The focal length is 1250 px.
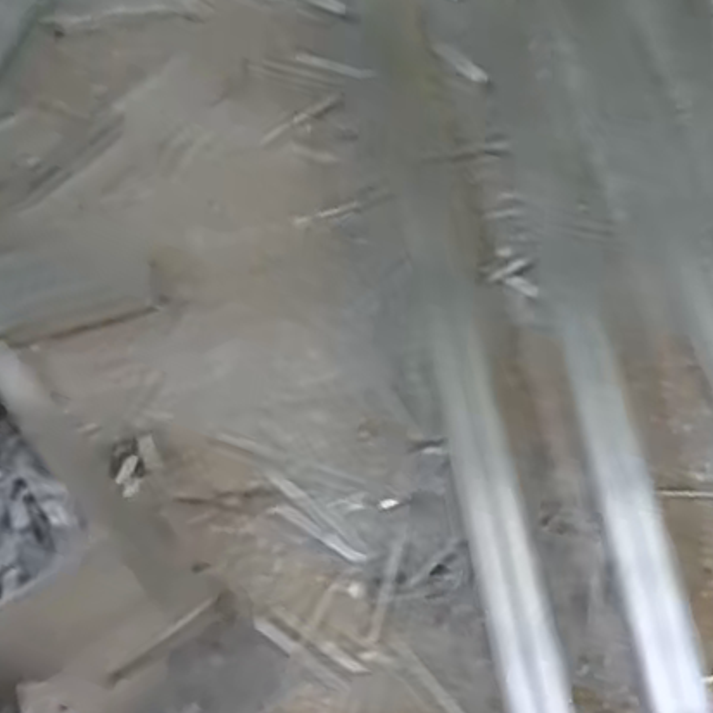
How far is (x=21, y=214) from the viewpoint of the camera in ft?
2.358

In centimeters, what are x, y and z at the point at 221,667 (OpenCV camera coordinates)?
(-6.1, 14.2, 56.4)

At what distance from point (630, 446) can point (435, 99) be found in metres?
0.282

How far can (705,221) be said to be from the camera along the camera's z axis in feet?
2.297

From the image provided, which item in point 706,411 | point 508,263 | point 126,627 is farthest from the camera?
point 508,263

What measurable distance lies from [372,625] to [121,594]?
0.115 meters

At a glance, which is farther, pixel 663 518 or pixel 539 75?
pixel 539 75

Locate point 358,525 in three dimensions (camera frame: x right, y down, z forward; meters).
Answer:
(0.001, 0.083, 0.604)

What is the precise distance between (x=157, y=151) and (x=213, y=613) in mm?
306

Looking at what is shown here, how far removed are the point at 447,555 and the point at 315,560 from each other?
0.064 m

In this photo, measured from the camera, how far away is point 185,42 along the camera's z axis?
0.819 meters

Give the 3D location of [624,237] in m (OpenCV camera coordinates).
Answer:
(0.150, -0.066, 0.698)

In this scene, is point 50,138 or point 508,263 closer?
point 508,263

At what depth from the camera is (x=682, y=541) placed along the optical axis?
583 millimetres

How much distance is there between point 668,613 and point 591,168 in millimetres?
295

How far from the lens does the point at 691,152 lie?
0.731 m

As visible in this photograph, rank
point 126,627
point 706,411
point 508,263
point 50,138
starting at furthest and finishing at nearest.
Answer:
point 50,138 → point 508,263 → point 706,411 → point 126,627

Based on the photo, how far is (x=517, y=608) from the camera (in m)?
0.545

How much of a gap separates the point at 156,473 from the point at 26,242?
0.172 m

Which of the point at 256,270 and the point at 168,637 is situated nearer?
the point at 168,637

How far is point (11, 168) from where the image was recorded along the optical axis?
2.429 ft

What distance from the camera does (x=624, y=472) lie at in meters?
0.578

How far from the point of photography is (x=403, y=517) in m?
0.607
